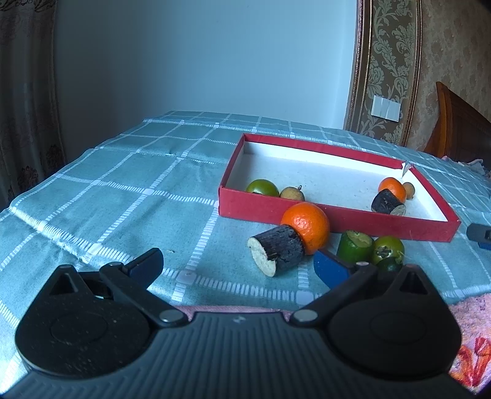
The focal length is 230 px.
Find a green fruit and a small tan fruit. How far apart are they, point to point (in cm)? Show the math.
Green fruit: pixel (261, 186), depth ≈ 22.9 cm
Small tan fruit: pixel (290, 193), depth ≈ 22.8 cm
Difference across the image ≈ 3.0 cm
Depth difference = 22.9 - 22.8 = 0.1 cm
Total distance = sqrt(difference across the image^2 + depth difference^2) = sqrt(3.0^2 + 0.1^2) = 3.0 cm
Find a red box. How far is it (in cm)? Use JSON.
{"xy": [341, 178], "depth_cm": 32.8}
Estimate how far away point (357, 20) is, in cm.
60.0
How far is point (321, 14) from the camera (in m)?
0.653
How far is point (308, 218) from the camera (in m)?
0.174
